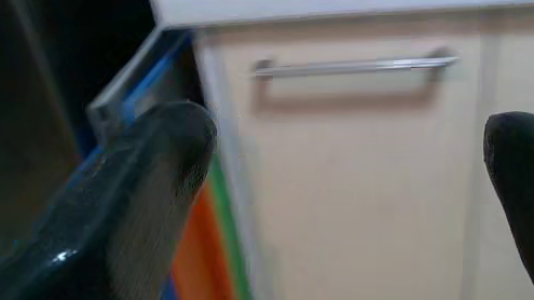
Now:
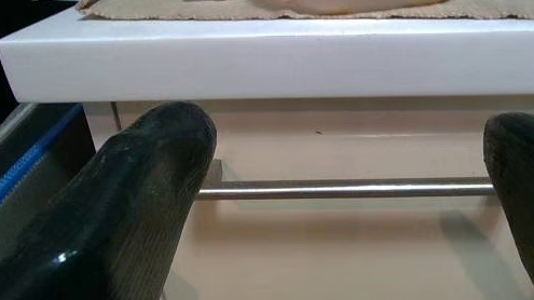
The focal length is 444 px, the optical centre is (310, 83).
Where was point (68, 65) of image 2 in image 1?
[191, 4]
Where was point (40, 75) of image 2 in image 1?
[176, 10]
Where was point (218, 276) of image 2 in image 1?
[272, 138]
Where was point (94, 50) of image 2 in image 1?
out of view
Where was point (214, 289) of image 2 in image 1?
[269, 147]
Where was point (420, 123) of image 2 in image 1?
[384, 31]
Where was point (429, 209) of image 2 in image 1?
[396, 86]
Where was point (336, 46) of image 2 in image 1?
out of view
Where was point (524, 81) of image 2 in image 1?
[437, 1]
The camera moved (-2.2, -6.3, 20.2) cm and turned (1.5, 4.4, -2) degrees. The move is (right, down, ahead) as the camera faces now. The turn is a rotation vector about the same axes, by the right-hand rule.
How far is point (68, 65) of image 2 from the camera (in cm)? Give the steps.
Match in image 1: (191, 4)
Lens distortion: small
Without the rotation = (191, 4) rotated by (-1.5, -4.4, 2) degrees = (157, 9)
Shift in x = 157 - 68 = 89 px
Pixels from centre = 157 - 310 = -153 px
Depth = (focal length * move right - pixels from centre * move ahead) / shift = (444 * (-2.2) - (-153) * 20.2) / 89 = (-976.8 - (-3090.6)) / 89 = 2113.8 / 89 = 23.8 cm
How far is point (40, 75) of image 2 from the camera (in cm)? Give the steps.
Match in image 1: (176, 10)
Lens distortion: small
Without the rotation = (176, 10) rotated by (-1.5, -4.4, 2) degrees = (141, 15)
Shift in x = 141 - 40 = 101 px
Pixels from centre = 141 - 310 = -169 px
Depth = (focal length * move right - pixels from centre * move ahead) / shift = (444 * (-2.2) - (-169) * 20.2) / 101 = (-976.8 - (-3413.8)) / 101 = 2437 / 101 = 24.1 cm
